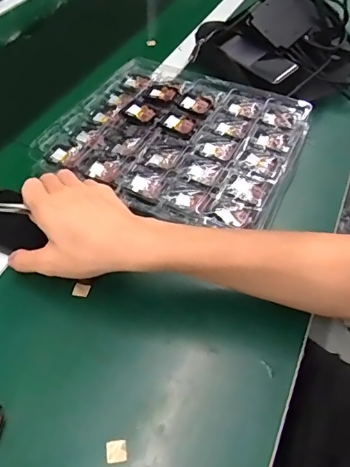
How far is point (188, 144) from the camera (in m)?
0.578
